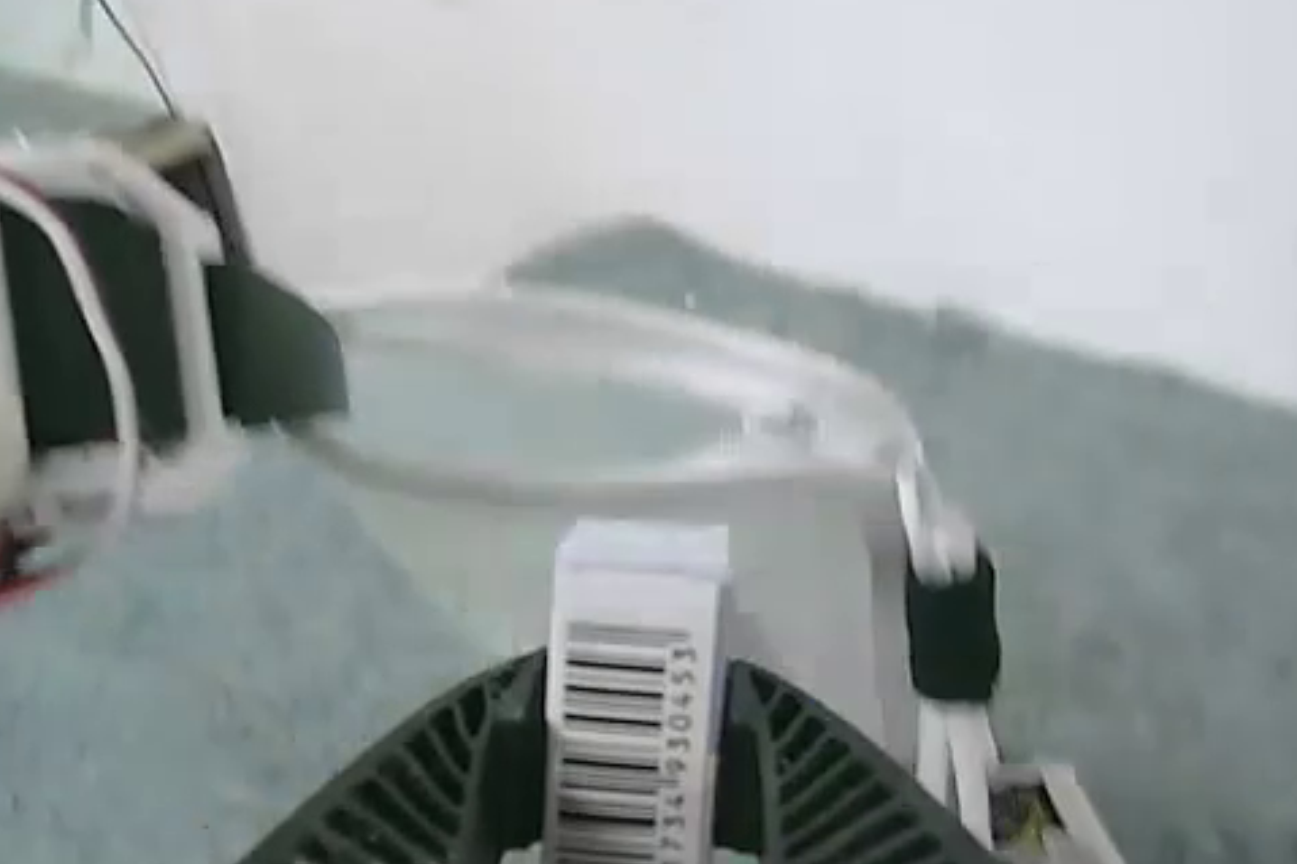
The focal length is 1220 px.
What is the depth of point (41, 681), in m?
0.46
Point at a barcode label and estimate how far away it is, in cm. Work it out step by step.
Pixel: (624, 805)
Opposite edges: (546, 804), (714, 811)
Size in the image = sqrt((714 - 546)^2 + (811 - 804)^2) = 168 px
Real size ≈ 1.6 cm
Distance = focal length * real size / size in the image = 1220 * 1.6 / 168 = 11.6 cm
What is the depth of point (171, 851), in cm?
38.9
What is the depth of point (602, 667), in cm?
11.7
